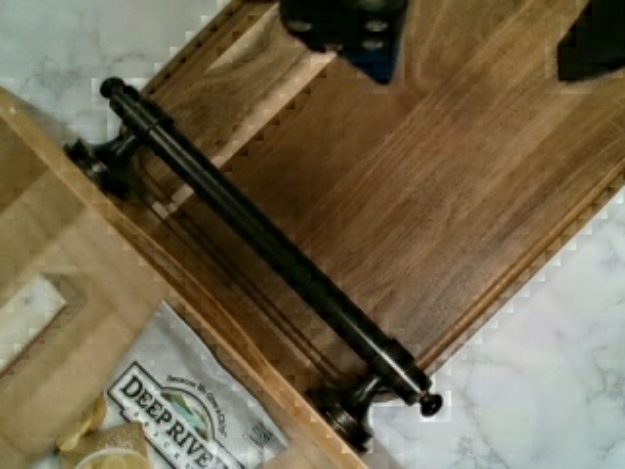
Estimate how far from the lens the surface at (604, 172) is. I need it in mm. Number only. 433
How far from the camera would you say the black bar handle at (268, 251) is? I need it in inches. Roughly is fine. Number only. 15
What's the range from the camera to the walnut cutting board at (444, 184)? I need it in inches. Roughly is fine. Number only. 18
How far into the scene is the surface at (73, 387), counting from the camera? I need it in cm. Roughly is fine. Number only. 45
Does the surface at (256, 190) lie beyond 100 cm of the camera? No.
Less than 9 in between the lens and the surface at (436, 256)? No.
